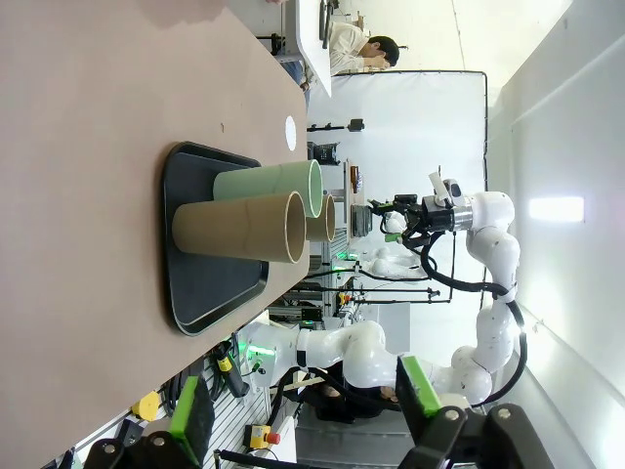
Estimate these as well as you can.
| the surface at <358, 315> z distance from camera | 251.0 cm |
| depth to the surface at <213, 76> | 50.7 cm |
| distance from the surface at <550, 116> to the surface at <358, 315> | 260.1 cm |
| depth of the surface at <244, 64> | 61.7 cm |
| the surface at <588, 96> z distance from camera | 201.3 cm |
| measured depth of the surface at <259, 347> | 93.5 cm |
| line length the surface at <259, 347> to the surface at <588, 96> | 299.7 cm |
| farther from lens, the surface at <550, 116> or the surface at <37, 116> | The surface at <550, 116> |
